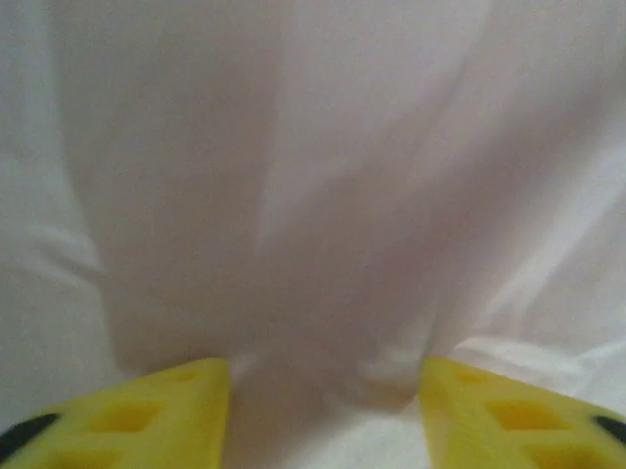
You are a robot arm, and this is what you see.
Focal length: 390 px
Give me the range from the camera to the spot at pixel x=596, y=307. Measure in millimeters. approx. 123 mm
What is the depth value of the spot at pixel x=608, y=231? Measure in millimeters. approx. 115 mm
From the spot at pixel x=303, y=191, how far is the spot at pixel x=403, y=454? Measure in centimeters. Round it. approx. 9 cm
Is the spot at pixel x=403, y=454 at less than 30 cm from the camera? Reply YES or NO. YES
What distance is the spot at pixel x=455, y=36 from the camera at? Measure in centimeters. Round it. approx. 9 cm
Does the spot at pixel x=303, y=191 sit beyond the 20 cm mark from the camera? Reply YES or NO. NO
